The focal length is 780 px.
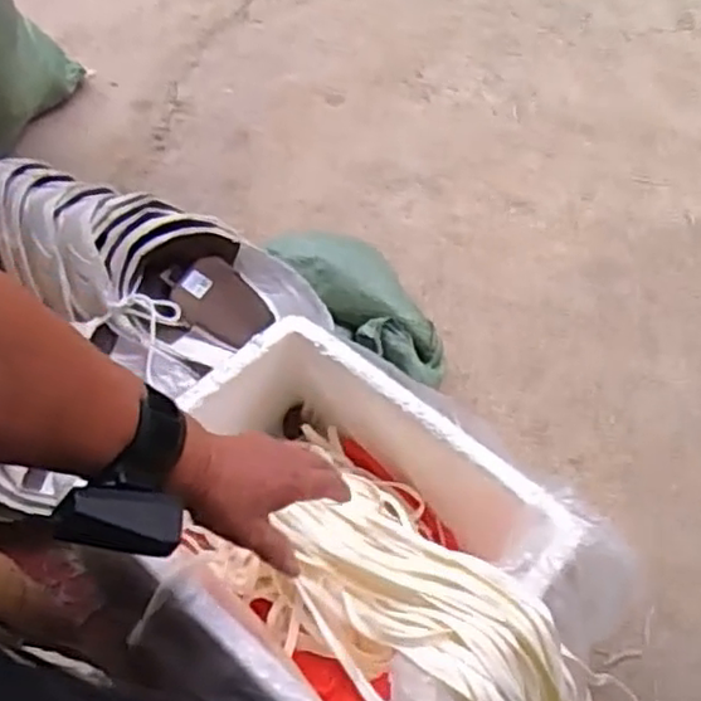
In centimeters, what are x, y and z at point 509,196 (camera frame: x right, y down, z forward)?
(23.4, -22.8, 110.8)

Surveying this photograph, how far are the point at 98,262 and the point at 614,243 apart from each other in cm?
68.0

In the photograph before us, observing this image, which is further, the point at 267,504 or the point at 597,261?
the point at 597,261

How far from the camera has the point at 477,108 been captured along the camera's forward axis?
124.2cm

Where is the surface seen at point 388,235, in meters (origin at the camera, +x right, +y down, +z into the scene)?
(0.055, -0.165, 1.085)

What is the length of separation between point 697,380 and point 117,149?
91.1 centimetres

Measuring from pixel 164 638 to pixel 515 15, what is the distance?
1.210 meters

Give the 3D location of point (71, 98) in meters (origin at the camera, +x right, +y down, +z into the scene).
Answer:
(-0.464, -0.425, 1.312)

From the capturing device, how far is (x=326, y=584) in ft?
2.157

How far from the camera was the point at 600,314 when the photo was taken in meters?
0.991

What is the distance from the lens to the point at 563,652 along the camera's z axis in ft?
1.929

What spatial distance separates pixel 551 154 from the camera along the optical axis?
1.164 metres

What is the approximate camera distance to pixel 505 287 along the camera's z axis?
1.012 meters

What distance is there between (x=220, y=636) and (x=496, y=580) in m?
0.201

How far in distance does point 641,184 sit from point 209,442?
84.4 centimetres

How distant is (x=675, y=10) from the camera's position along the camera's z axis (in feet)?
4.575

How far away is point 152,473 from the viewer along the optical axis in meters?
0.494

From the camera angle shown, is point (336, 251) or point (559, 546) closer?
point (559, 546)

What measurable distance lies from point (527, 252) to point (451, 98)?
1.215 ft

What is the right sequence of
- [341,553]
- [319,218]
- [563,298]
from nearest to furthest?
[341,553]
[563,298]
[319,218]

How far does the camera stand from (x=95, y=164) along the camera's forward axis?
1204 millimetres

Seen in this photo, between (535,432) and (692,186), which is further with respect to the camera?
(692,186)

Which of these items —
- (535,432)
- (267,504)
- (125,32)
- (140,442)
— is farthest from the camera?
(125,32)
